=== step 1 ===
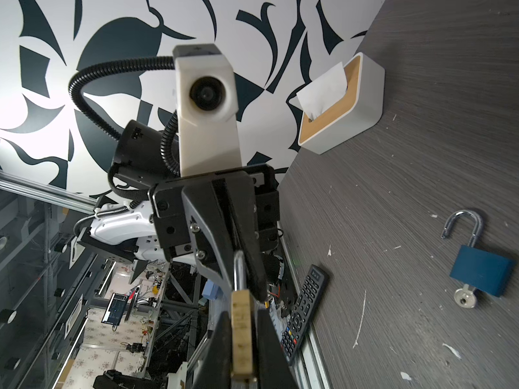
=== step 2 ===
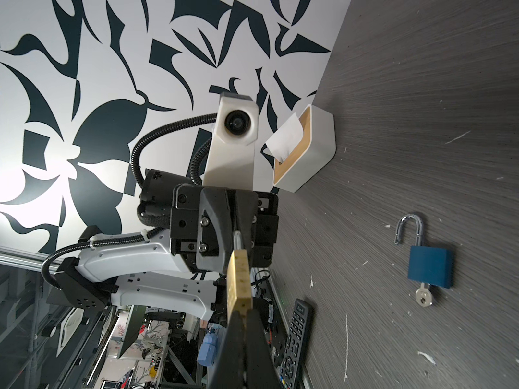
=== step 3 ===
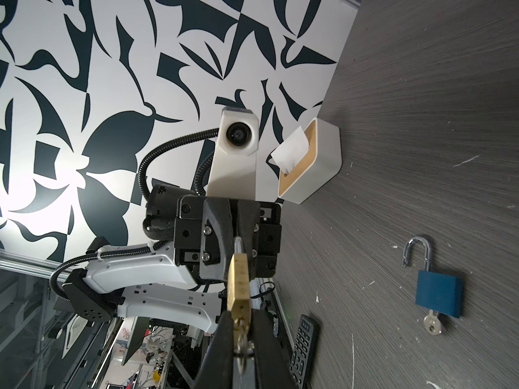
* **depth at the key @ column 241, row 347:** 82 millimeters
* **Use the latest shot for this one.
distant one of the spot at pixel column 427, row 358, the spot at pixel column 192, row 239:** the spot at pixel column 427, row 358
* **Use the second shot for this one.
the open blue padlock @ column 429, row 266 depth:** 229 millimeters
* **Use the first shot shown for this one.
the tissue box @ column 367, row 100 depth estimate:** 398 millimeters
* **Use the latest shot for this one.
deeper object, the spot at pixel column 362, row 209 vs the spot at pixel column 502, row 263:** the spot at pixel column 362, row 209
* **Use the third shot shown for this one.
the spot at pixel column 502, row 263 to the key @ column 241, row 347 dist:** 246 millimeters
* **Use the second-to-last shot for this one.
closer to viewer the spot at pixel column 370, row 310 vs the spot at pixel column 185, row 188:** the spot at pixel column 185, row 188
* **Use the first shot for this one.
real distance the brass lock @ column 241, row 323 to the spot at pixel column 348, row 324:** 328 millimeters
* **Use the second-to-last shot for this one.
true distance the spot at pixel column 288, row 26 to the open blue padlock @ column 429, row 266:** 661 millimeters
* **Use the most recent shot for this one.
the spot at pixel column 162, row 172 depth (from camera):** 670 millimeters
